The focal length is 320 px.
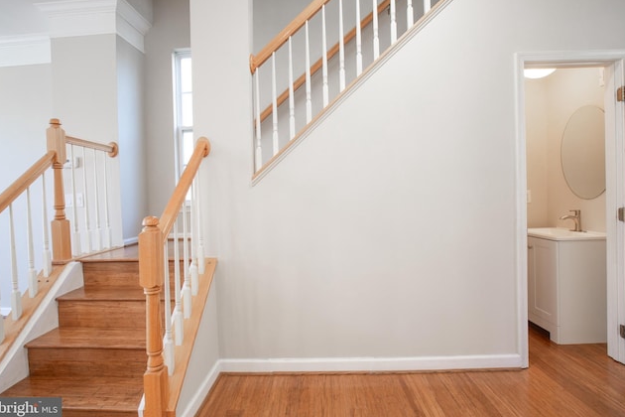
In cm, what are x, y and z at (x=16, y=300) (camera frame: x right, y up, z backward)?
(-179, -55, -194)

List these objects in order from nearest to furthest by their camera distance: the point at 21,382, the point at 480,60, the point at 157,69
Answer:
the point at 21,382
the point at 480,60
the point at 157,69

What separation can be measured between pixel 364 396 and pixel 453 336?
76cm

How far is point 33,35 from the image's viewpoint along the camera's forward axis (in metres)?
3.59

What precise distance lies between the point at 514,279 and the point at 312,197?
1.48 m

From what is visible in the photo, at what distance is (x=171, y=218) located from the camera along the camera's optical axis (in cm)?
160

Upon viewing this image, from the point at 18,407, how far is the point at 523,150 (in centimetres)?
326

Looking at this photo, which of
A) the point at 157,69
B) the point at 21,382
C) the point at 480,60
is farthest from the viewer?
the point at 157,69

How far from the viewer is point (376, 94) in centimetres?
220

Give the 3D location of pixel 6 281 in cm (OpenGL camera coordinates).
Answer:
(-350, -83, -368)

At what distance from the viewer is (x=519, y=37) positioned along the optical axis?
7.23 feet

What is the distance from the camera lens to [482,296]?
2.21 m

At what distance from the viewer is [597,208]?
2.76 metres

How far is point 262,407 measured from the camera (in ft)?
6.02

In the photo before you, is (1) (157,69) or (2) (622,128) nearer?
(2) (622,128)

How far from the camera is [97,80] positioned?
10.3 ft

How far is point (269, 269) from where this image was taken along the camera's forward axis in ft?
7.21

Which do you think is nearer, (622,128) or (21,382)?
(21,382)

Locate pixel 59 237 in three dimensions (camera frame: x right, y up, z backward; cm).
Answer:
(-185, -21, -234)

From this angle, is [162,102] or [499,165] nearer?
[499,165]

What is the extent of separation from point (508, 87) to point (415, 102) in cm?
64

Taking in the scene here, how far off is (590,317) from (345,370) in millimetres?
2021

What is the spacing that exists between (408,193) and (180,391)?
1.75 m
